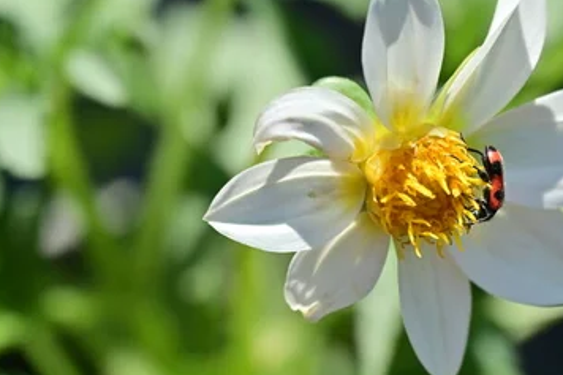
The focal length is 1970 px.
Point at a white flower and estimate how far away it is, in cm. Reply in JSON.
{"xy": [430, 170], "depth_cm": 33.9}
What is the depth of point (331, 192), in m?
0.326
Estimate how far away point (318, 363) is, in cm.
47.1
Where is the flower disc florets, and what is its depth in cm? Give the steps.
Position in the image: (424, 189)
Endpoints: (419, 255), (423, 130)
Size in the image = √((423 − 419)² + (255 − 130)²) = 125 px
Actual size ≈ 2.2 cm
Distance from the camera = focal length × actual size / size in the image = 1970 × 2.2 / 125 = 34.7 cm
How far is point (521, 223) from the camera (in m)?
0.340
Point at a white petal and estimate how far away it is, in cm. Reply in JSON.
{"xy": [502, 48], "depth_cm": 32.3}
